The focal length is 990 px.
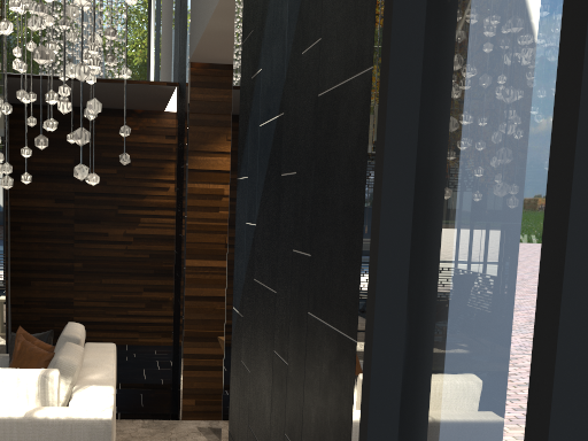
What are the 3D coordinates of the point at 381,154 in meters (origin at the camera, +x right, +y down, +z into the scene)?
(0.15, -0.11, 1.72)

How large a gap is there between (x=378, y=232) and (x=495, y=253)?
0.41m

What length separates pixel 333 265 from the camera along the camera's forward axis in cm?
235

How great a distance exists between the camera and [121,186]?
39.3ft

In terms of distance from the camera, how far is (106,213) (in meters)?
11.9

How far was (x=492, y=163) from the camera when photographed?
137 cm

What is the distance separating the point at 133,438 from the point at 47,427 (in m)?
2.46

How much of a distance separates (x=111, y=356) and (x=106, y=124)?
18.6 ft

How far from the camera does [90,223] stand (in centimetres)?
1192

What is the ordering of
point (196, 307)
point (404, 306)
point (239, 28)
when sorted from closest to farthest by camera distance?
point (404, 306)
point (239, 28)
point (196, 307)

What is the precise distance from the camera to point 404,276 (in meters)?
1.72

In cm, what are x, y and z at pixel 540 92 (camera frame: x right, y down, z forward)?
(29, -15, 123)

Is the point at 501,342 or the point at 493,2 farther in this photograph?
the point at 493,2

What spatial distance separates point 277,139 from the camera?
3281 millimetres

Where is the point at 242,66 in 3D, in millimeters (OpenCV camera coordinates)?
(-217, -630, 4297)

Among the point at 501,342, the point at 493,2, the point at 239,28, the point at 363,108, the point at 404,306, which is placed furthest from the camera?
the point at 239,28

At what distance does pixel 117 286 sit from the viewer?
472 inches

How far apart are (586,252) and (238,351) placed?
321 centimetres

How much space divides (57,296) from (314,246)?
9729 millimetres

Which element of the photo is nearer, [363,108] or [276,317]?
[363,108]

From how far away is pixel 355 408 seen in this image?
81.2 inches

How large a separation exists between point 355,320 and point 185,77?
6.32m

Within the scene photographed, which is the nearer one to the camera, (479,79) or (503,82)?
(503,82)
